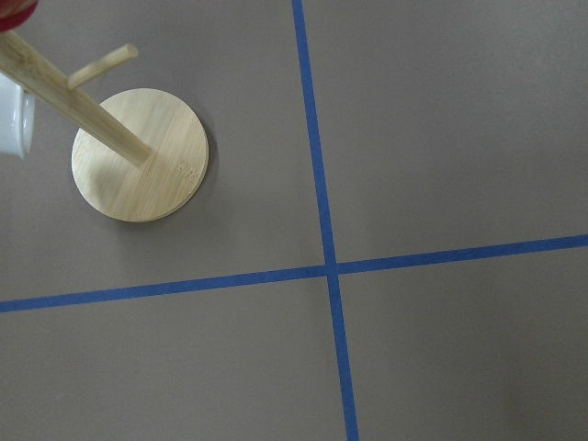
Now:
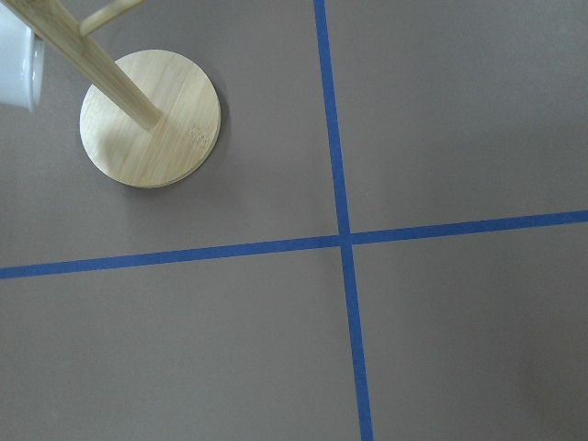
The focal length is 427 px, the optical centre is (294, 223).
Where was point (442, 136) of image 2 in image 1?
[423, 167]
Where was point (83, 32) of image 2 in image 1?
[70, 86]
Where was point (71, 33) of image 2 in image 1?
[59, 88]
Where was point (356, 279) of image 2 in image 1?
[342, 308]
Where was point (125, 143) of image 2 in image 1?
[115, 180]
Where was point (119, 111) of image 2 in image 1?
[109, 150]
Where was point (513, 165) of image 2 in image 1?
[492, 195]
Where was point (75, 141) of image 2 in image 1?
[67, 177]
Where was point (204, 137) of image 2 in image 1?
[192, 172]
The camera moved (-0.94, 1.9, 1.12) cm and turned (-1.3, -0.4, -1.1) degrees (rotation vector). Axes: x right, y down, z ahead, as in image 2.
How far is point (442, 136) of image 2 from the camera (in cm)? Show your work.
Match in image 1: (423, 167)
Lens distortion: small
Without the rotation = (423, 167) rotated by (1.3, 0.4, 1.1) degrees = (428, 160)
Parallax in y = 160 − 136 = 24 px
Pixels from centre = 160 − 223 = -63 px
Depth = (focal length × move down − pixels from centre × move ahead) / parallax = (427 × 1.9 − (-63) × 1.12) / 24 = (811.3 − (-70.56)) / 24 = 881.86 / 24 = 36.7 cm
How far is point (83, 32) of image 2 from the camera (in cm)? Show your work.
Match in image 1: (70, 86)
Lens distortion: small
Without the rotation = (70, 86) rotated by (1.3, 0.4, 1.1) degrees = (75, 71)
Parallax in y = 71 − 32 = 39 px
Pixels from centre = 71 − 223 = -152 px
Depth = (focal length × move down − pixels from centre × move ahead) / parallax = (427 × 1.9 − (-152) × 1.12) / 39 = (811.3 − (-170.24)) / 39 = 981.54 / 39 = 25.2 cm
